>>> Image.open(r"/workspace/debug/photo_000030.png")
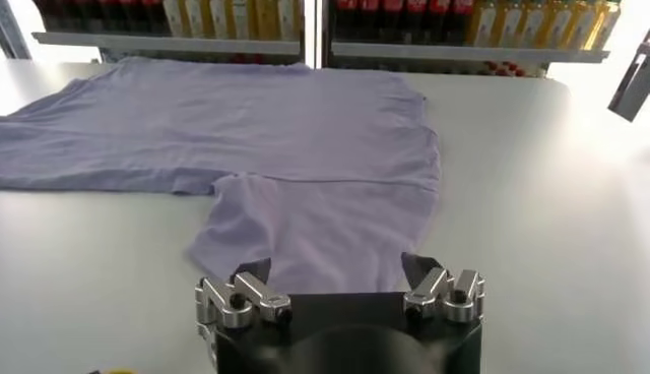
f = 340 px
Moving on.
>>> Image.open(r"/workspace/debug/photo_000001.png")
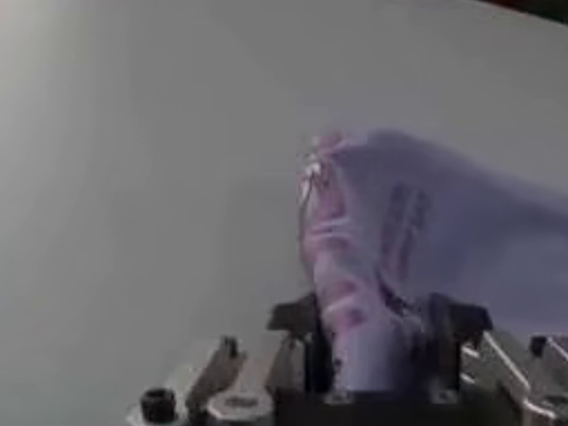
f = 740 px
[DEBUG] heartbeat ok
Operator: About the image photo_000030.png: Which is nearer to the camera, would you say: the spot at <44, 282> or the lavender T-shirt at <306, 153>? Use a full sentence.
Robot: Comparing the spot at <44, 282> and the lavender T-shirt at <306, 153>, the smaller distance from the camera belongs to the spot at <44, 282>.
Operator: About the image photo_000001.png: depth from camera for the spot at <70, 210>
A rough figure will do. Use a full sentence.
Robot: From where the picture was taken, the spot at <70, 210> is about 0.26 m away.
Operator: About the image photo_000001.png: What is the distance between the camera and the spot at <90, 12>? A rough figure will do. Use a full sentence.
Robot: Along the camera's viewing axis, the spot at <90, 12> is 0.35 m out.
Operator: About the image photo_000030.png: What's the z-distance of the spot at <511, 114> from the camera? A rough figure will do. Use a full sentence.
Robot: The spot at <511, 114> sits 0.50 m from the camera.
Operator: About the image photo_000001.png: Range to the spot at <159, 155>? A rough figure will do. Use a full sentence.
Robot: Looking through the camera, the spot at <159, 155> is about 0.29 m away.
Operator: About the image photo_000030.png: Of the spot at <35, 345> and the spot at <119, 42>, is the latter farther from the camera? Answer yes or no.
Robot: yes
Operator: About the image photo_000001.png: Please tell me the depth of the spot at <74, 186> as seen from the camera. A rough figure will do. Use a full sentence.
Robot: Along the camera's viewing axis, the spot at <74, 186> is 0.27 m out.
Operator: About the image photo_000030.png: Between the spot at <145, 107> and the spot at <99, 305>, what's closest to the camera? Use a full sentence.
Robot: From the camera's viewpoint, the closer of the spot at <145, 107> and the spot at <99, 305> is the spot at <99, 305>.
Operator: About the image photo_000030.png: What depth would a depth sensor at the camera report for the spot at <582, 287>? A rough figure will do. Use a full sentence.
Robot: The range from the camera to the spot at <582, 287> is 0.25 m.
